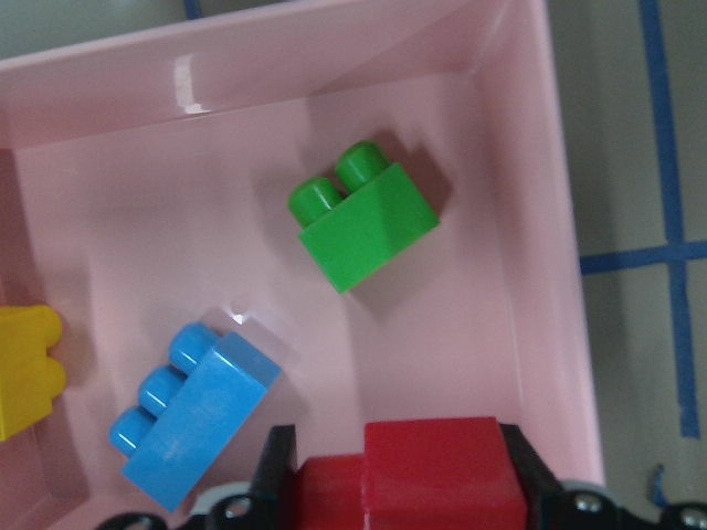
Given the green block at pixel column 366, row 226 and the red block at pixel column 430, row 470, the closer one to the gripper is the red block.
